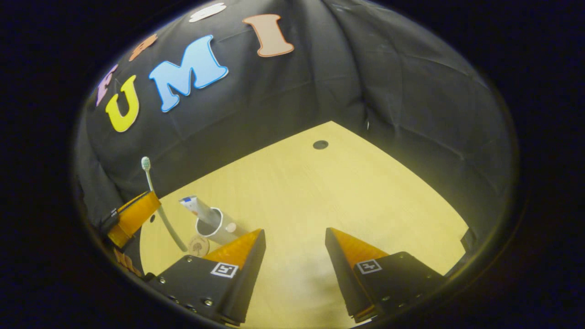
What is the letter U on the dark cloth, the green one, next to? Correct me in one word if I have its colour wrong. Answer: Yellow.
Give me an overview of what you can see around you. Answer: Your two gripper fingers, with orange inner parts and black and white markers, reach over a light wooden table. A white cup holding a tube stands on the left side of the table, with a toothbrush nearby. Dark cloth hangs behind the table, decorated with colourful letters.
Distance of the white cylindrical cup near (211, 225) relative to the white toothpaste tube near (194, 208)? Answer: about 6.4cm
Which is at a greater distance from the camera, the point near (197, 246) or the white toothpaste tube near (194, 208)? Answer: the point near (197, 246)
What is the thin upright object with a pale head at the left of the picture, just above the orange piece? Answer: A toothbrush.
